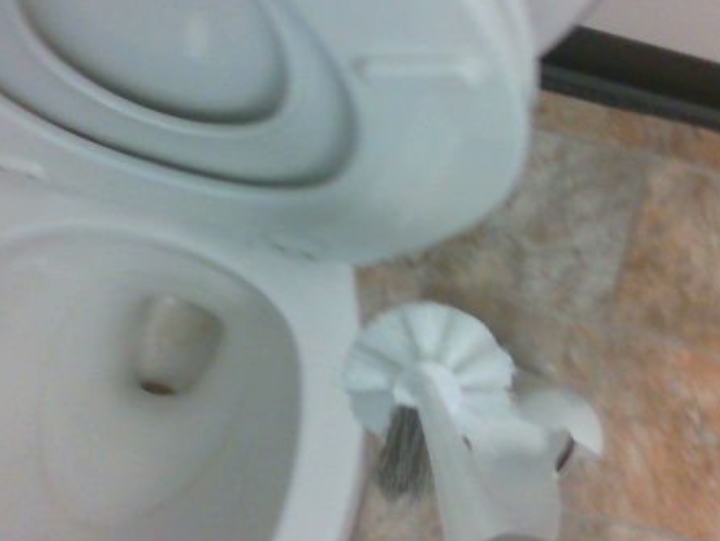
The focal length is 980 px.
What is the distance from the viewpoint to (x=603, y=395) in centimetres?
100.1

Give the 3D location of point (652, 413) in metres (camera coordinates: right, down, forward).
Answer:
(0.290, 0.142, 1.004)

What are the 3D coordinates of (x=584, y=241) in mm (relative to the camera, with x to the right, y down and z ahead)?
(228, -30, 1017)

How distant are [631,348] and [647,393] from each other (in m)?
0.047

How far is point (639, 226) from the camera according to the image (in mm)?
1024

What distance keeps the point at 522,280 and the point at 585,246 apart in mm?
75

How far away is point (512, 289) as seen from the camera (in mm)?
1004

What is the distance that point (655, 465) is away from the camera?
998 mm

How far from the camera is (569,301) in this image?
1.009 meters

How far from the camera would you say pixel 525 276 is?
1007 millimetres

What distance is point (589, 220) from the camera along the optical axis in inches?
40.15

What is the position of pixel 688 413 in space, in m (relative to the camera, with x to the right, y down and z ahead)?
(0.325, 0.142, 1.008)

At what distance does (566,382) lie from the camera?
39.33 inches

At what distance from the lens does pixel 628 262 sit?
1019mm
